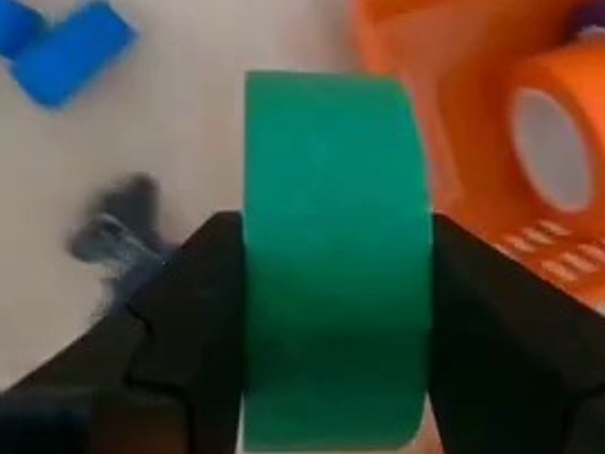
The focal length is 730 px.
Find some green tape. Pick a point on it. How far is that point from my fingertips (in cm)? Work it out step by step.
Where the fingertips would meet: pixel (339, 250), depth: about 10.9 cm
Green tape: pixel (332, 258), depth: about 9.2 cm
Forward = object depth - fingertip depth = 9.2 - 10.9 = -1.7 cm
Right of the fingertips: about -0.2 cm
Down from the fingertips: about -0.2 cm
Total distance = sqrt(forward^2 + right^2 + down^2) = sqrt((-1.7)^2 + (-0.2)^2 + (-0.2)^2) = 1.7 cm
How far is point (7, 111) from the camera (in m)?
0.24
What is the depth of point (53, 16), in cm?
24.3
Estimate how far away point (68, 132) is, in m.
0.25
